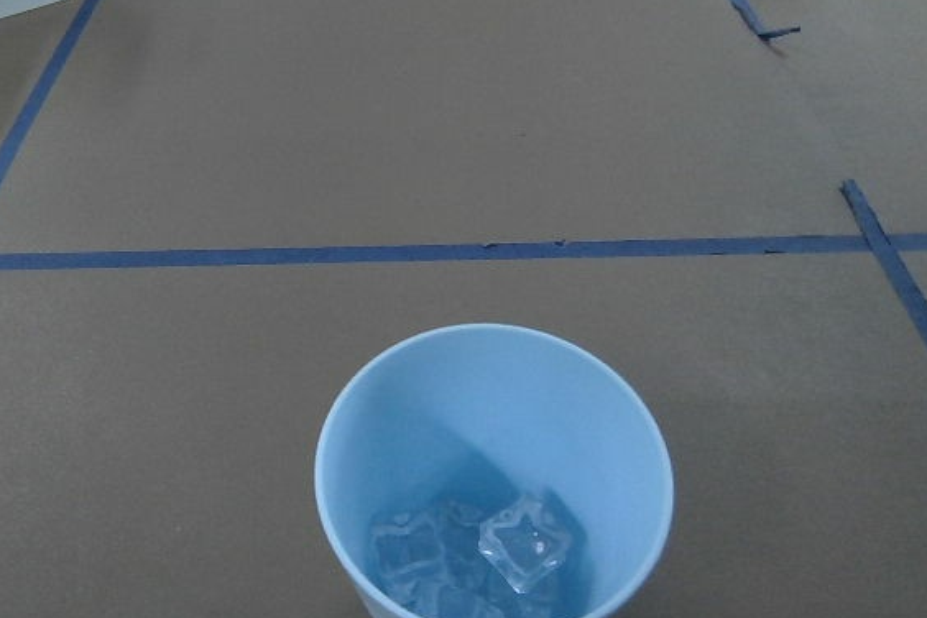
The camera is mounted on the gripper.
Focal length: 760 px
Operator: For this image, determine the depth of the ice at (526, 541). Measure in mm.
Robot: 214 mm
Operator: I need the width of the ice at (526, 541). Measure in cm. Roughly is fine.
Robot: 2 cm
